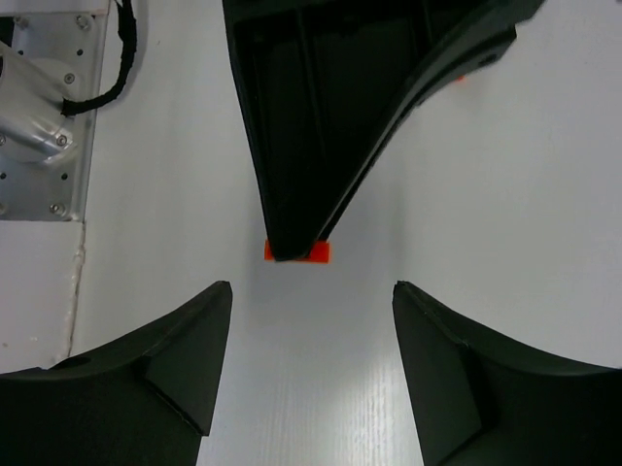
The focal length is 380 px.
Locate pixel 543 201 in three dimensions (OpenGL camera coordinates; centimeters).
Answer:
(18.4, 3.0, -30.9)

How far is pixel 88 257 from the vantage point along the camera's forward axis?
337 mm

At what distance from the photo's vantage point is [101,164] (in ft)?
1.142

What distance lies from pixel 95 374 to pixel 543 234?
327 mm

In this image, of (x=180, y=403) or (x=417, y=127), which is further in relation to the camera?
(x=417, y=127)

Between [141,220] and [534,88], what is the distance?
0.358m

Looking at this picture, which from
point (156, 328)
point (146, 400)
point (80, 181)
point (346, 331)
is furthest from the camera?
point (80, 181)

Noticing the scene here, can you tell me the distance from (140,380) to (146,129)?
327 millimetres

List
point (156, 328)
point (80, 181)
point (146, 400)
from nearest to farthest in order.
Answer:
1. point (146, 400)
2. point (156, 328)
3. point (80, 181)

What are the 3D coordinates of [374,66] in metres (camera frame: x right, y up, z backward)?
(0.018, 0.055, -0.121)

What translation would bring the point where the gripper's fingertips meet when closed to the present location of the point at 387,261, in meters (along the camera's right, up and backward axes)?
(0.059, 0.002, -0.165)

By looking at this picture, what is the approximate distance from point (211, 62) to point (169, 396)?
337mm

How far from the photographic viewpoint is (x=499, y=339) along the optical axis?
0.297ft

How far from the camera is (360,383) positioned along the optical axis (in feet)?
0.996

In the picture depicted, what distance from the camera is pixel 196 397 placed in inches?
4.19

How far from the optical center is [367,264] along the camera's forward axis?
315mm

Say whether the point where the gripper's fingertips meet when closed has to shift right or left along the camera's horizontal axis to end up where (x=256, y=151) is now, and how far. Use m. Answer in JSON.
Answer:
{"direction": "left", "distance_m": 0.018}

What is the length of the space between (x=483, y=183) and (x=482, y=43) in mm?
204

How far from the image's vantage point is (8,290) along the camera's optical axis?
33.5cm

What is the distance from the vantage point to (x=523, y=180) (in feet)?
1.026

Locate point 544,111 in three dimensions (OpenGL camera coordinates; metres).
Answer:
(0.191, 0.107, -0.318)

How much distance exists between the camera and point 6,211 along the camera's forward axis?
0.341 meters

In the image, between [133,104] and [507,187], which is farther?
[133,104]

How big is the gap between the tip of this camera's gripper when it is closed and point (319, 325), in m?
0.171

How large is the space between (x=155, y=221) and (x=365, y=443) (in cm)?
25.5

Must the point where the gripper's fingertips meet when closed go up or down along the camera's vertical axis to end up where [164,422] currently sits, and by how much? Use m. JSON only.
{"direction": "down", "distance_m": 0.020}

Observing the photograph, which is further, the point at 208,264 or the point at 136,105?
the point at 136,105
